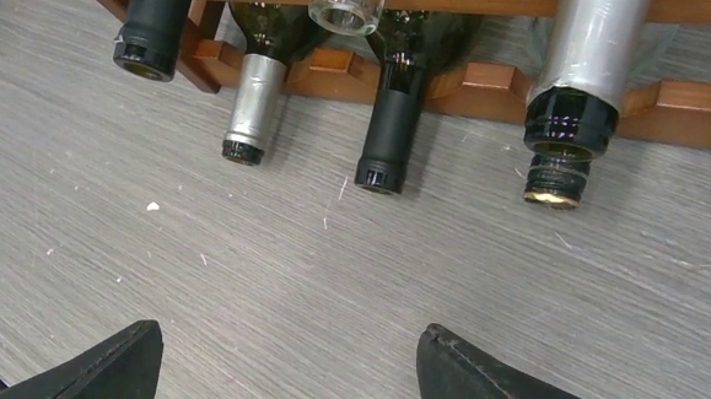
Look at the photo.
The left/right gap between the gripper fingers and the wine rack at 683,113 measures 19.4 centimeters right.
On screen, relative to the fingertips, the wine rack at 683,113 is higher.
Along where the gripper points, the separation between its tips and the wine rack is 14.2 centimeters.
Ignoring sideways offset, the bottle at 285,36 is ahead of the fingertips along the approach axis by 25.3 centimeters.
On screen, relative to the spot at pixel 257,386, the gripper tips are higher.
